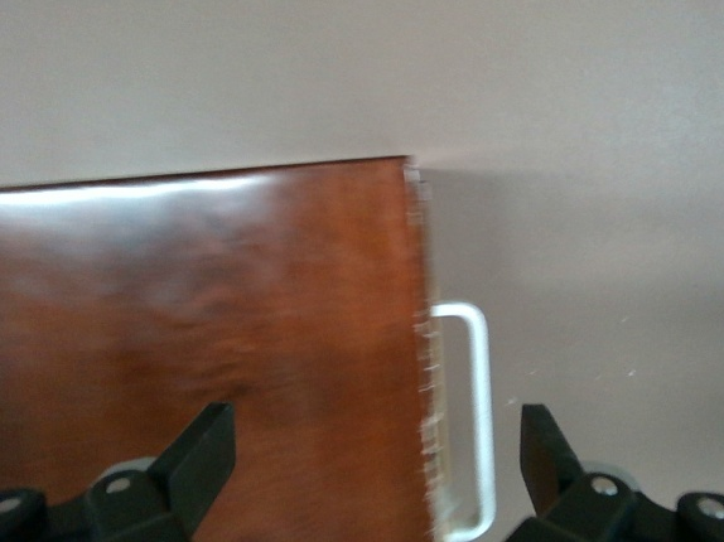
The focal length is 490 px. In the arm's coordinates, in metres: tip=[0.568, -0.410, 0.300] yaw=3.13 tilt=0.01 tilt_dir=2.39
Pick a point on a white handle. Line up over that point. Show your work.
White handle: pixel (482, 416)
Spot straight below the gripper: (387, 347)
Offset right in the picture ~ 0.084 m
Offset up in the picture ~ -0.138 m
Picture right, in the arm's axes = (cos(yaw), sin(yaw)) = (cos(3.13), sin(3.13)) = (-1.000, 0.012)
Picture up, in the arm's axes = (-sin(yaw), cos(yaw)) = (-0.012, -1.000)
Move = offset right * picture right + offset up * picture up = 0.084 * (-1.000, 0.012) + (-0.138) * (-0.012, -1.000) = (-0.082, 0.139) m
Goal = tip + move = (0.568, -0.410) + (-0.082, 0.139) = (0.486, -0.271) m
Length of the move = sqrt((-0.082)**2 + 0.139**2) = 0.161 m
Already lined up (within 0.02 m)? 0.161 >= 0.02, so no
